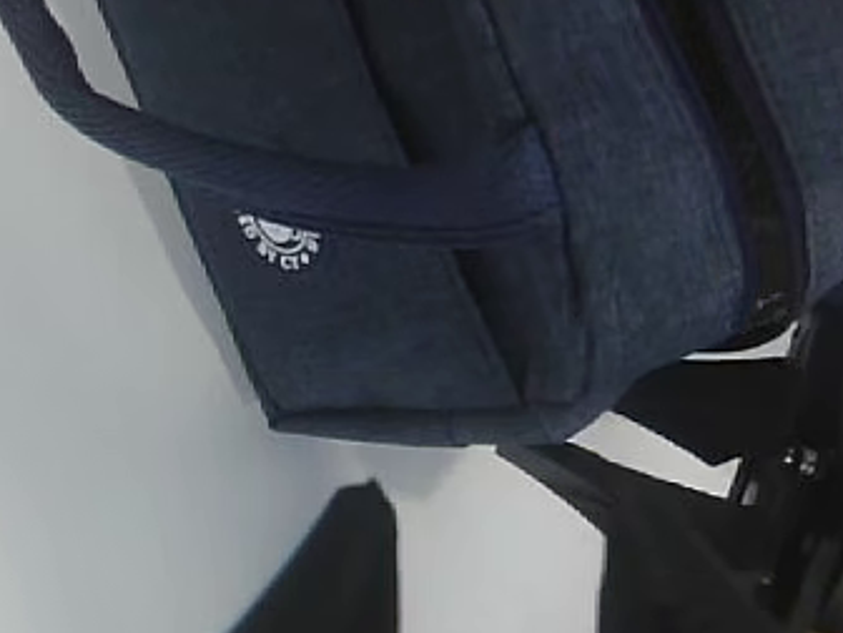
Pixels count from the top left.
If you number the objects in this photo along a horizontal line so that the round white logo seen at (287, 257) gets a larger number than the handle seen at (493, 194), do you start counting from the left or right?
Right
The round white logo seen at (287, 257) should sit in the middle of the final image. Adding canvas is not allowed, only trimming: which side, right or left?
Right
